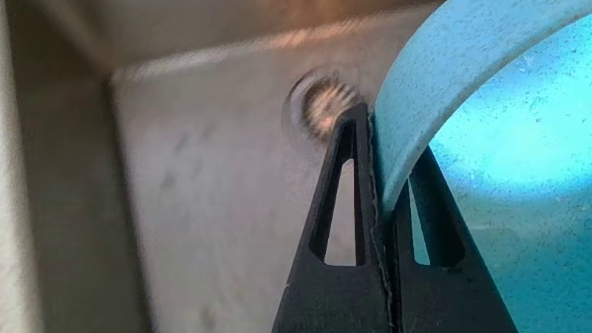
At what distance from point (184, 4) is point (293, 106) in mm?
160

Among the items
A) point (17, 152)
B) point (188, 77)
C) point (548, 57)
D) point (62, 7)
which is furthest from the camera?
point (188, 77)

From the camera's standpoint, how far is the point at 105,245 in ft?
1.332

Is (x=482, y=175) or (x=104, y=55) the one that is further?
(x=104, y=55)

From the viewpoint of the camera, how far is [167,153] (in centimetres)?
52.3

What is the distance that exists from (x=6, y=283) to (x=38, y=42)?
0.186 meters

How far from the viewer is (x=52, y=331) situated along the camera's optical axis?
290 mm

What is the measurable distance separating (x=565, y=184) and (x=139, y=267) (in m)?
0.414

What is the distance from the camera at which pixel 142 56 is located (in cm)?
52.2

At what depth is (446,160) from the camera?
5.92 inches

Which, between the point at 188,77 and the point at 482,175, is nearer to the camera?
the point at 482,175

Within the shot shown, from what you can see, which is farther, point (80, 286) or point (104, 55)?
point (104, 55)

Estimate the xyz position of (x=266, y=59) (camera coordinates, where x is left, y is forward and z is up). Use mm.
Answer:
(32, 552, 124)

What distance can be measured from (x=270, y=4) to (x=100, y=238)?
27.5cm

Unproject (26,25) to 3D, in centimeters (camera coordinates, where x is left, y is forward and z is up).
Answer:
(19.5, 35.6, 10.3)

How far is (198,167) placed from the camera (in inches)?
20.58

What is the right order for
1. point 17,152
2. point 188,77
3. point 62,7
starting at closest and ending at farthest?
point 17,152 → point 62,7 → point 188,77

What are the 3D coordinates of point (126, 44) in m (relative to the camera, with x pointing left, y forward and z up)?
(0.172, 0.495, 0.125)

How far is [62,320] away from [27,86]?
0.157 m

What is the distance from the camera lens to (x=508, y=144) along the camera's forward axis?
0.485 feet

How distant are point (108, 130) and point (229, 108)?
0.127 m

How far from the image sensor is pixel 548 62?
0.134m

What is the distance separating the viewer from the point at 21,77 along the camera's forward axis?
12.98 inches
